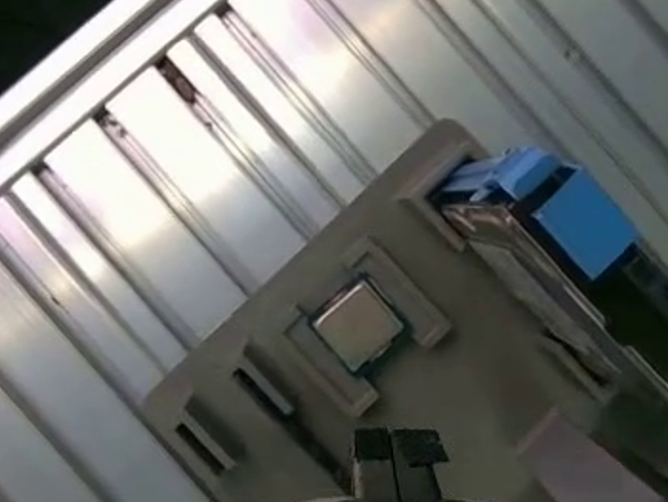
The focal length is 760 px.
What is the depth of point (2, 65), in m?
1.188
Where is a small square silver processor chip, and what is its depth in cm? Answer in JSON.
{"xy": [357, 325], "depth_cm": 35.3}
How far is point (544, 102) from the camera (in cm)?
38.2
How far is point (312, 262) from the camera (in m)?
0.365
